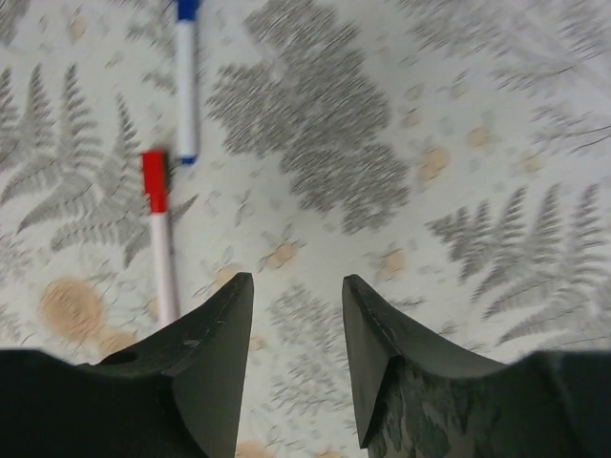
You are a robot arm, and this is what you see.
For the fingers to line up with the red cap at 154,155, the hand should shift 0.075 meters to the left.
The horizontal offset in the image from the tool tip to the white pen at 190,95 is 0.057 meters to the left.
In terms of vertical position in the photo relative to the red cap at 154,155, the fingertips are further down.
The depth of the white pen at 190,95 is 0.215 meters.
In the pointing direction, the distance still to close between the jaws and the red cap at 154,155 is 0.088 meters.
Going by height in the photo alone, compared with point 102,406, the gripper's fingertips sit higher.
